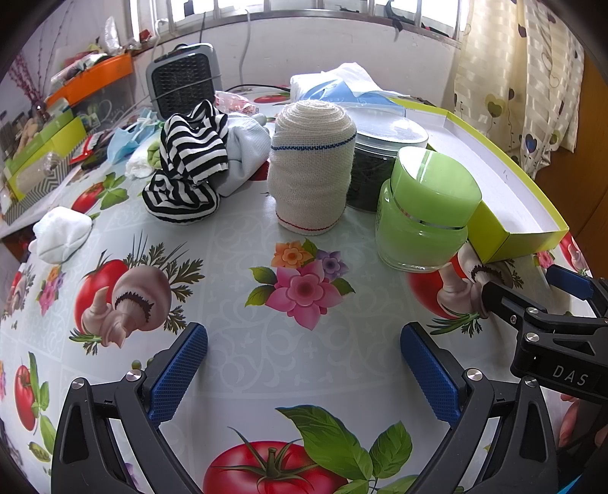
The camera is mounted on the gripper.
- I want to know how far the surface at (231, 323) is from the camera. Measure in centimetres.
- 11.6 centimetres
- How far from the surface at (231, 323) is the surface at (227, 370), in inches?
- 1.0 inches
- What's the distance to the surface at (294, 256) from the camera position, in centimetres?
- 14.1 centimetres
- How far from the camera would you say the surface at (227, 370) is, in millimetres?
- 101 millimetres
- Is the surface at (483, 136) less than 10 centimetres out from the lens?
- Nope
